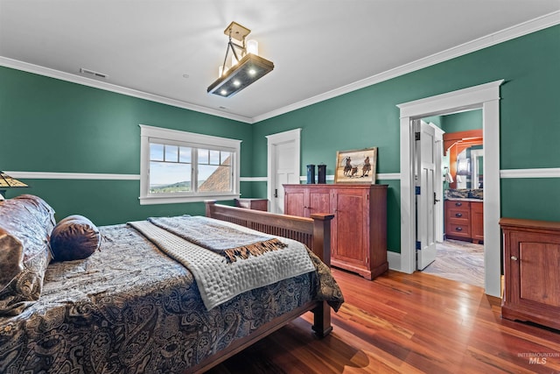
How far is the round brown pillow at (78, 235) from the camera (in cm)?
146.2
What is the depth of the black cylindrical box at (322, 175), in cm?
365.4
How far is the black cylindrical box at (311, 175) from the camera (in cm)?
369.3
